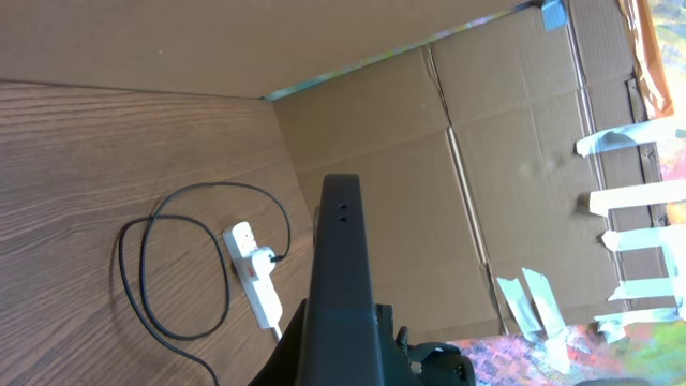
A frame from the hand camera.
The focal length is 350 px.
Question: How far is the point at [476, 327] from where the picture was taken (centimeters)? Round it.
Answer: Its depth is about 98 centimetres.

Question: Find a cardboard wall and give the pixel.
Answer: [483, 161]

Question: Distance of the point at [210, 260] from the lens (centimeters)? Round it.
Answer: It's 59 centimetres away.

